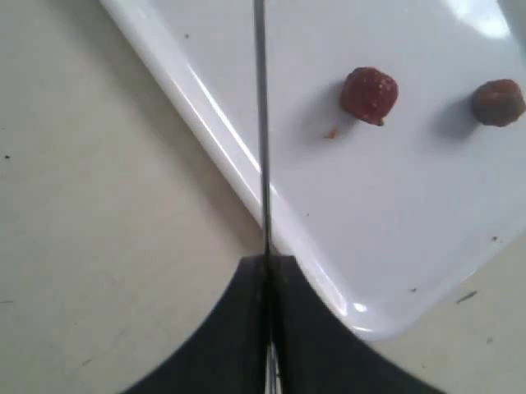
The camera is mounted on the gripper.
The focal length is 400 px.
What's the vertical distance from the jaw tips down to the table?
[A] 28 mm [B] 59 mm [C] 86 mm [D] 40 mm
C
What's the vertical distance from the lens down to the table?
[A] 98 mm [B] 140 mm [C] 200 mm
C
